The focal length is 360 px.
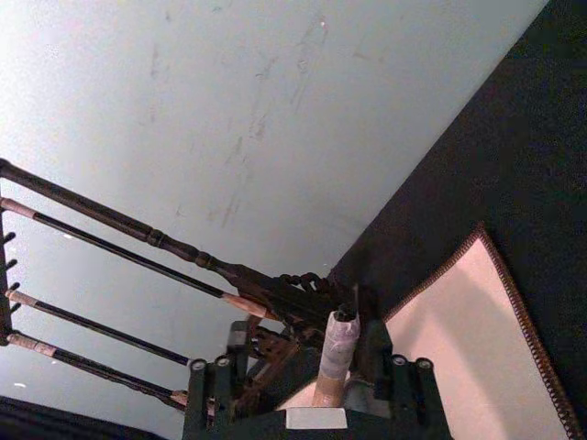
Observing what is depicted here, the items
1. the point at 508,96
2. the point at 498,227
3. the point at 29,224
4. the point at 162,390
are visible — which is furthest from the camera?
the point at 29,224

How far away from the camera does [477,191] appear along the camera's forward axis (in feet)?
0.889

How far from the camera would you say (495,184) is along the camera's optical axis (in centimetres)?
25.4

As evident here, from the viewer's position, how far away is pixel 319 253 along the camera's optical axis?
48.5 centimetres

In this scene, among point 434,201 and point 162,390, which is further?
point 162,390

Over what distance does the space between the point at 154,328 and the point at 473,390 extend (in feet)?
1.923

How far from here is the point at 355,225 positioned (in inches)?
17.65

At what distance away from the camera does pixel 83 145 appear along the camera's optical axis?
424mm

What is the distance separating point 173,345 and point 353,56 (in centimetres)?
59.5

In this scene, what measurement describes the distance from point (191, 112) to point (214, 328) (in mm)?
392

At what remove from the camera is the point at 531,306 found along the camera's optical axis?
0.189 m

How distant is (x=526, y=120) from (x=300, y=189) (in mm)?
237

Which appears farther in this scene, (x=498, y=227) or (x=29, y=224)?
(x=29, y=224)

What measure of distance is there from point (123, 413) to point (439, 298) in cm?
95.8

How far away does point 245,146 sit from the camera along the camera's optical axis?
0.401 metres

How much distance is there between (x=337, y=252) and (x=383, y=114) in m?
0.194

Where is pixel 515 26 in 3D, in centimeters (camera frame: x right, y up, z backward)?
(18.7, 16.2, -29.8)

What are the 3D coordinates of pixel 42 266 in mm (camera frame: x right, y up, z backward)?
(-401, -74, -577)

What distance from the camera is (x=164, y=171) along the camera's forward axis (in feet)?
1.430

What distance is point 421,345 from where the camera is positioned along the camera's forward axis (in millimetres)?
251

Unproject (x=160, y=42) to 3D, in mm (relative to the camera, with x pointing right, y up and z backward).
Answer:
(-125, 170, -343)

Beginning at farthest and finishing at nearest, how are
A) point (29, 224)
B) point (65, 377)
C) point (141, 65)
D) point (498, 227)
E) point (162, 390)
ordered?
1. point (65, 377)
2. point (29, 224)
3. point (162, 390)
4. point (141, 65)
5. point (498, 227)

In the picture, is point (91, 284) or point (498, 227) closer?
point (498, 227)
